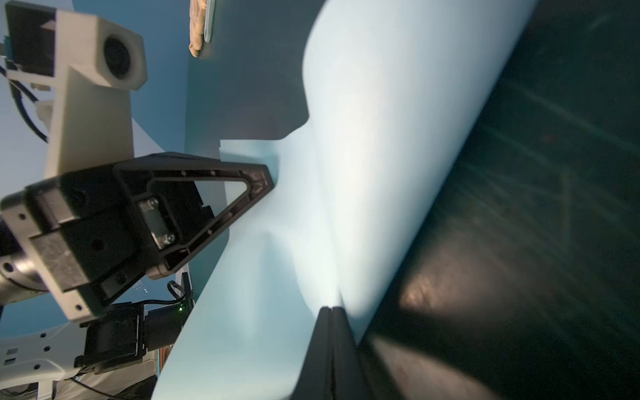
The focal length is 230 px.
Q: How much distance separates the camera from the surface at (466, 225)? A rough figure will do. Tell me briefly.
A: Maybe 0.06 metres.
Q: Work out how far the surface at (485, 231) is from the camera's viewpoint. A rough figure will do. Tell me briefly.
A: 0.06 metres from the camera.
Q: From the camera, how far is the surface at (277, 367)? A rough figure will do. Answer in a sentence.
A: I'd estimate 0.11 metres.
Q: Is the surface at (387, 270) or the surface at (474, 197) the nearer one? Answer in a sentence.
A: The closer one is the surface at (474, 197).
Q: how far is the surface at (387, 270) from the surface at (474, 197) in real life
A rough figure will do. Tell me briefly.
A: About 0.04 metres.
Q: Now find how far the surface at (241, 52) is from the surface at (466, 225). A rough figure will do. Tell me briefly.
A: 0.24 metres
